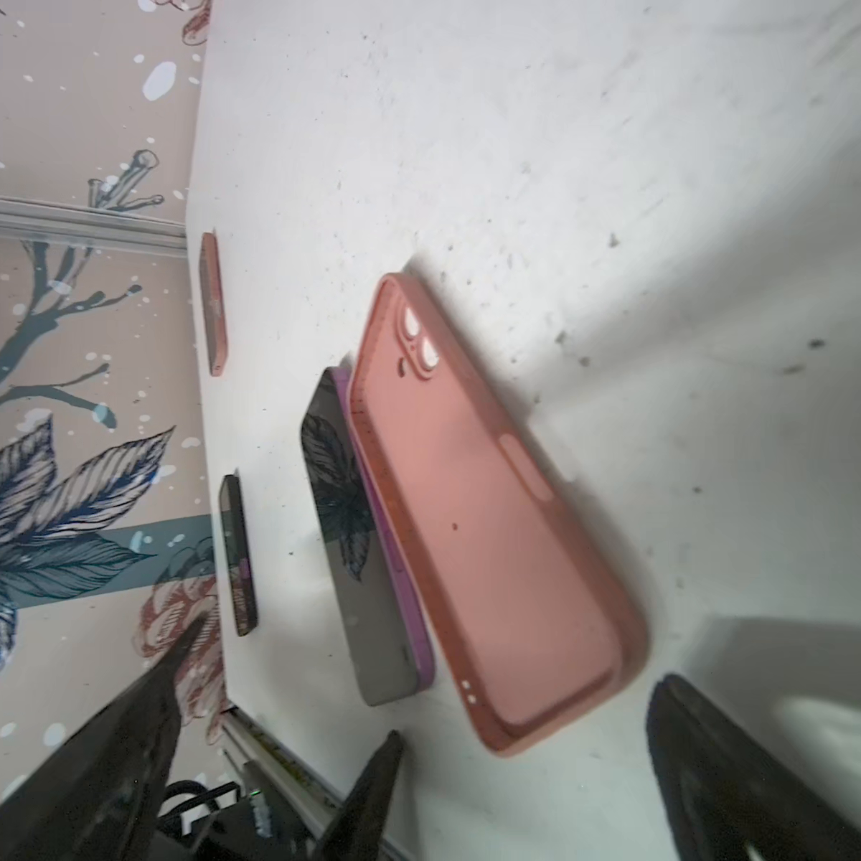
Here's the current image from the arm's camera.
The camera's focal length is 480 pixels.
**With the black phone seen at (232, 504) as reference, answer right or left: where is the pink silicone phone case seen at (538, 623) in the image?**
right

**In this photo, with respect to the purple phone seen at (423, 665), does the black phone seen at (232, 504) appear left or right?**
left

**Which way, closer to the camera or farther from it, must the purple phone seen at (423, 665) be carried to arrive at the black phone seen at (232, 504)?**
farther

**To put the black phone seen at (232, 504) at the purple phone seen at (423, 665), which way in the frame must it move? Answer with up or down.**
down

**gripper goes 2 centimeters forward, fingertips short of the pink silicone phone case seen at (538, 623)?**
yes

